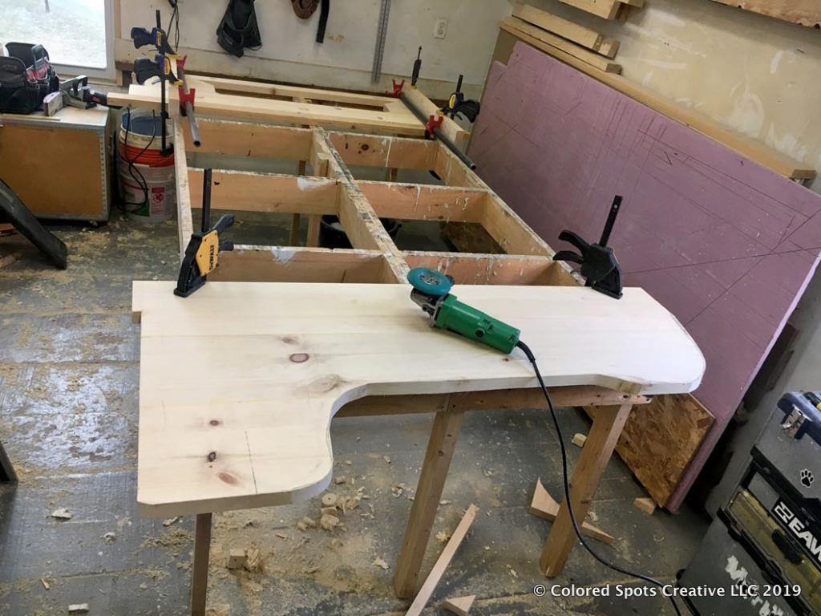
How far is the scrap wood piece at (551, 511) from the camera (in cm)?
214.6
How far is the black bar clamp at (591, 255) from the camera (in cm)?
170.8
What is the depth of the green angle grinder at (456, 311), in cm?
136.5
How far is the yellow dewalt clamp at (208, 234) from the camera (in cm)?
134.5
